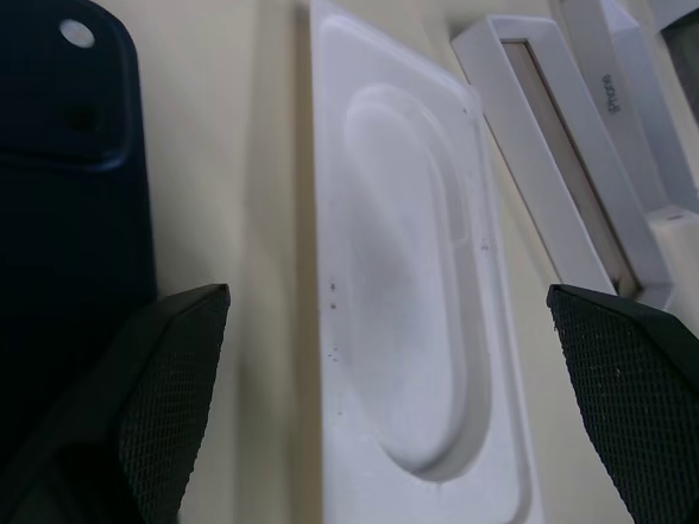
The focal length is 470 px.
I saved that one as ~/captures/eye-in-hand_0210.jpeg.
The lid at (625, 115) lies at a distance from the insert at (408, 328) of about 28.7 centimeters.
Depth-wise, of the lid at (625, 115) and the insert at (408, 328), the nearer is the insert.
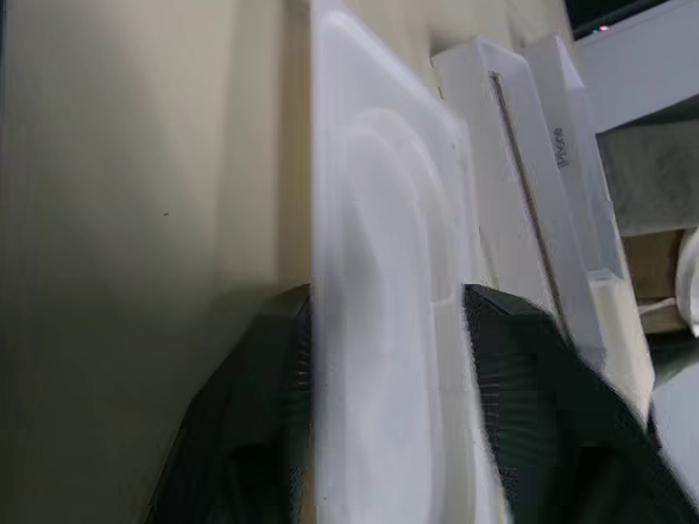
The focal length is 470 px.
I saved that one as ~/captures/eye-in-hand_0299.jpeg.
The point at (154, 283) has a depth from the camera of 8.0 centimeters.
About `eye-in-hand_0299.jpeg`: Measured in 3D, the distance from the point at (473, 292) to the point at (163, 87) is 7.4 centimeters.
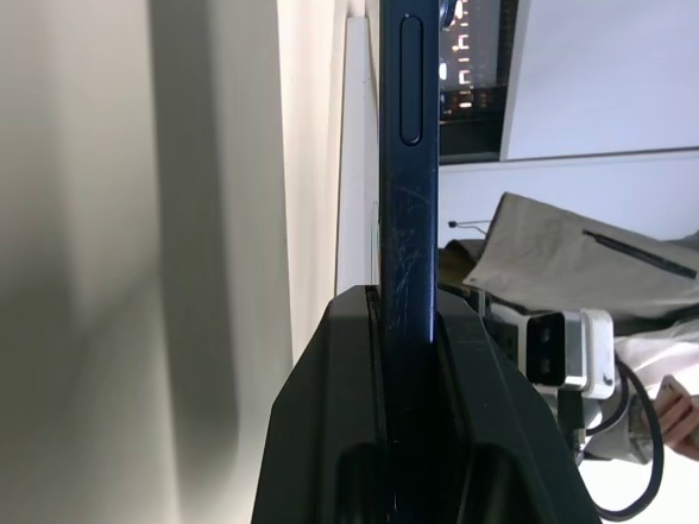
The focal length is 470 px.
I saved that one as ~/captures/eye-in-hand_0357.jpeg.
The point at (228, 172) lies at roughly 11.4 centimeters from the camera.
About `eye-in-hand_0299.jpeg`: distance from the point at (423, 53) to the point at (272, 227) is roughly 13.6 centimeters
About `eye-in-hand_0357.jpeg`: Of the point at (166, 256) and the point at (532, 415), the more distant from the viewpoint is the point at (166, 256).
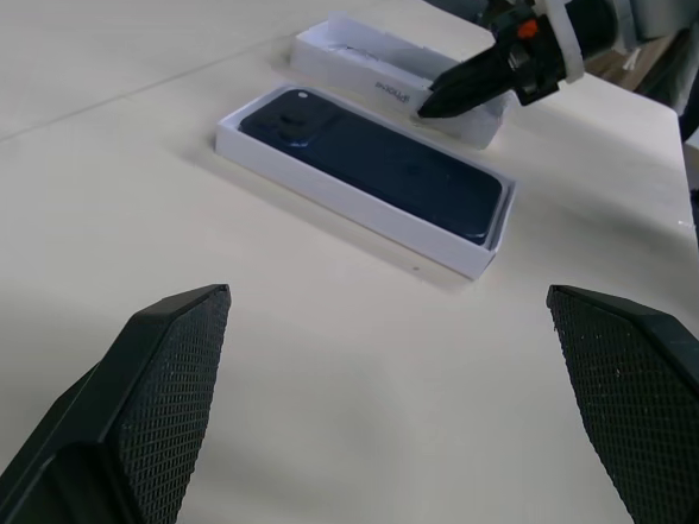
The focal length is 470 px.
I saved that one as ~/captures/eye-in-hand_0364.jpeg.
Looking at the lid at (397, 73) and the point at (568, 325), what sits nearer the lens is the point at (568, 325).
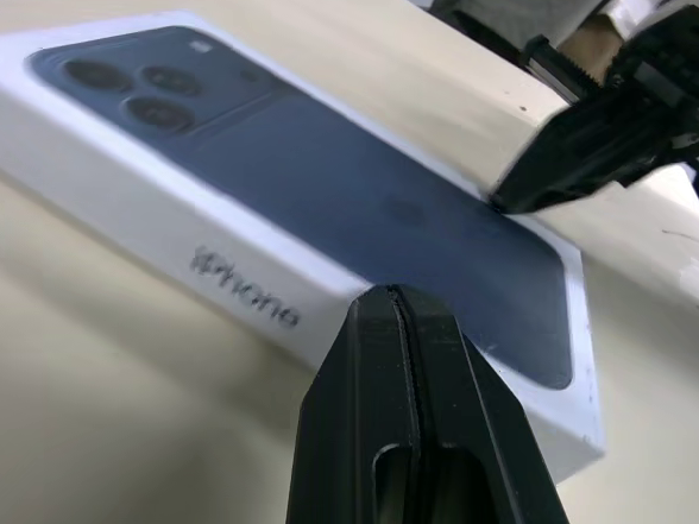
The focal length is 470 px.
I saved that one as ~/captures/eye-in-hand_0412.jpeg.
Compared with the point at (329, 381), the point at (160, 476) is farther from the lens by 2.2 centimeters.
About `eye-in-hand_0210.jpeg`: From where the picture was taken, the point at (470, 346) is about 17.4 centimeters away.
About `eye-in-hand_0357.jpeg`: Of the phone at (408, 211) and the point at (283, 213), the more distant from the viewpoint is the point at (283, 213).
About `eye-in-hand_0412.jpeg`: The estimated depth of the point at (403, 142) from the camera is 18.0 centimeters.
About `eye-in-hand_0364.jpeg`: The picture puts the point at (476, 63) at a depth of 33.3 centimeters.
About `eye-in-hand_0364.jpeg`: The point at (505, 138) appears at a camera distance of 39.5 centimeters.
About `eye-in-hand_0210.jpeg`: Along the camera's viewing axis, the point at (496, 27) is 25.3 centimeters out.
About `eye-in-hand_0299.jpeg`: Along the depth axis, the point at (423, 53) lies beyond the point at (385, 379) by 7.1 centimeters.
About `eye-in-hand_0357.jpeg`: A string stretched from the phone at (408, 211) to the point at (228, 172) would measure 5.9 centimeters.
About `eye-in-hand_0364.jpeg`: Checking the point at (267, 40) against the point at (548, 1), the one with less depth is the point at (548, 1).
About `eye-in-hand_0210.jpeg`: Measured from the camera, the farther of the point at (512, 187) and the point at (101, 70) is the point at (512, 187).
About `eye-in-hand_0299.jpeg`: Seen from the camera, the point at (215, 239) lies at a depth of 9.2 centimeters.
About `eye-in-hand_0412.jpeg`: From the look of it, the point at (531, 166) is 16.4 centimeters from the camera.
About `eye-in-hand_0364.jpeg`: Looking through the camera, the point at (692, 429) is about 6.1 centimeters away.
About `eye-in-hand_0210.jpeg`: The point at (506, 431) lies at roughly 17.0 centimeters from the camera.
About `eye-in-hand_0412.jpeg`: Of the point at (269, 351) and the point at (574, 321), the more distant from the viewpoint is the point at (574, 321).
